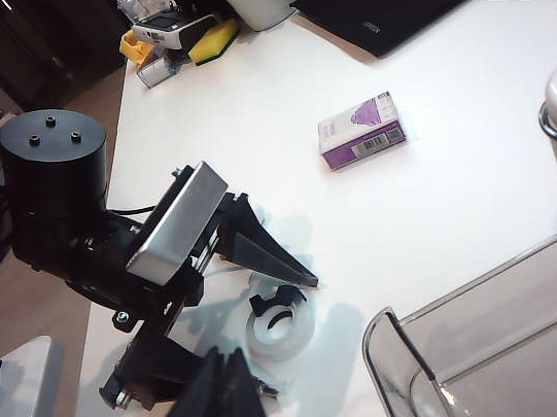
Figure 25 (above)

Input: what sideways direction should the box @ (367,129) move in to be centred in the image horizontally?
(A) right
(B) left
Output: (B)
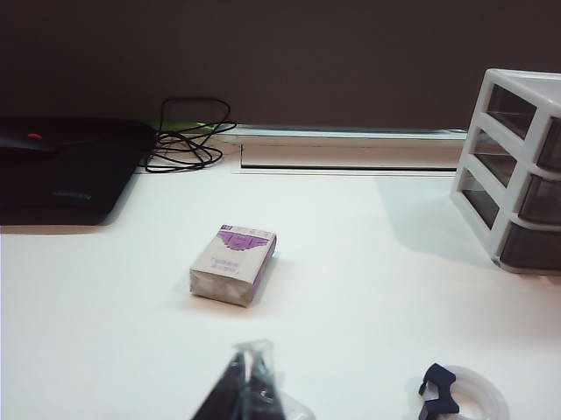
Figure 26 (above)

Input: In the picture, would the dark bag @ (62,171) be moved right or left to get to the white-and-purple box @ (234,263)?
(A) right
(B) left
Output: (A)
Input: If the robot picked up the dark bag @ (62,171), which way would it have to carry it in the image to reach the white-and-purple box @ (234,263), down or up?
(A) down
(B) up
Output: (A)
